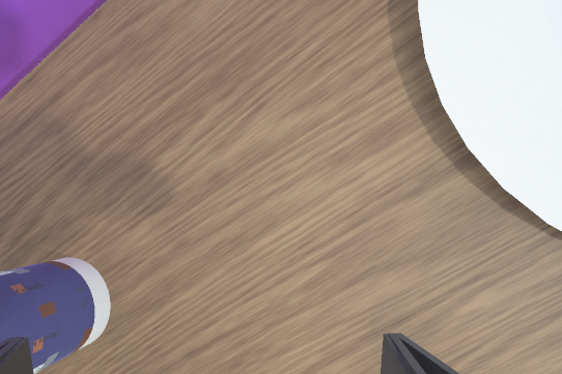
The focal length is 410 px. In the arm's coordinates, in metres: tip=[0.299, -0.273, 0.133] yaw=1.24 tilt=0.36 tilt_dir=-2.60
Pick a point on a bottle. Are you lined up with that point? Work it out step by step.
Bottle: at (13, 307)
Where the gripper would land: (306, 256)
Error right in the picture ~ -0.128 m
Error up in the picture ~ -0.019 m
Picture right, in the arm's axes = (cos(yaw), sin(yaw)) = (cos(1.24), sin(1.24)) = (0.325, 0.946)
Picture up, in the arm's axes = (-sin(yaw), cos(yaw)) = (-0.946, 0.325)
Move = error right * picture right + error up * picture up = -0.128 * (0.325, 0.946) + (-0.019) * (-0.946, 0.325) = (-0.024, -0.127) m
New position = tip + move = (0.299, -0.273) + (-0.024, -0.127) = (0.275, -0.400) m
Distance to move = sqrt((-0.024)**2 + (-0.127)**2) = 0.129 m
Lined up (within 0.02 m)? 0.129 >= 0.02, so no
